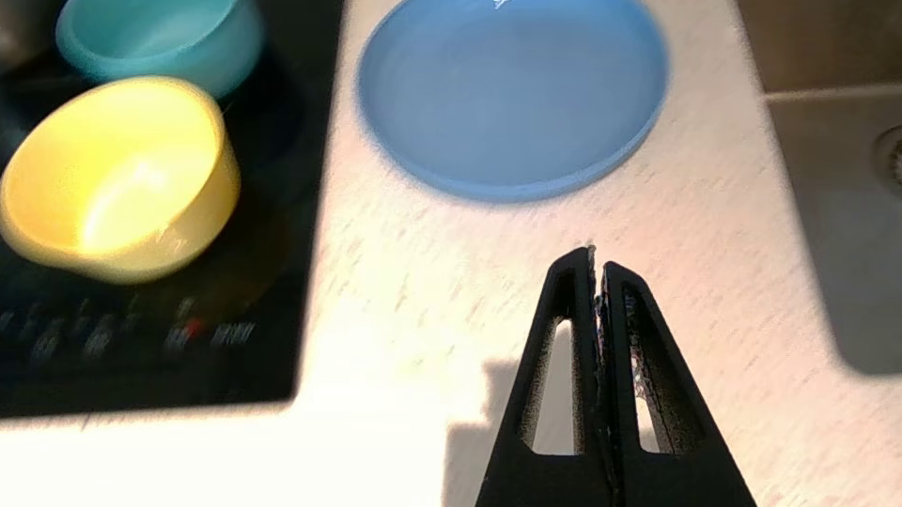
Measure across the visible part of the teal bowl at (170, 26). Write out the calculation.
Actual size ≈ 12.9 cm
Edges: (55, 26), (262, 26)
Size in pixels = 262 − 55 = 207 px
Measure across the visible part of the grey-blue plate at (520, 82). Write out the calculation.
Actual size ≈ 20.2 cm
Edges: (357, 82), (667, 82)
Size in pixels = 667 − 357 = 310 px
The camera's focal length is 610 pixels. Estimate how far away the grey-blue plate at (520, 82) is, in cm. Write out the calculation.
Distance from the camera = focal length × actual size ÷ size in pixels = 610 × 20.2 ÷ 310 = 39.7 cm
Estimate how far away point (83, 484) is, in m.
0.315
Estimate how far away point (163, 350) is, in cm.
34.5
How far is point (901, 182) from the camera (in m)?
0.625
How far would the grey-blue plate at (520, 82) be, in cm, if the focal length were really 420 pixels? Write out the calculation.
Distance from the camera = focal length × actual size ÷ size in pixels = 420 × 20.2 ÷ 310 = 27.4 cm
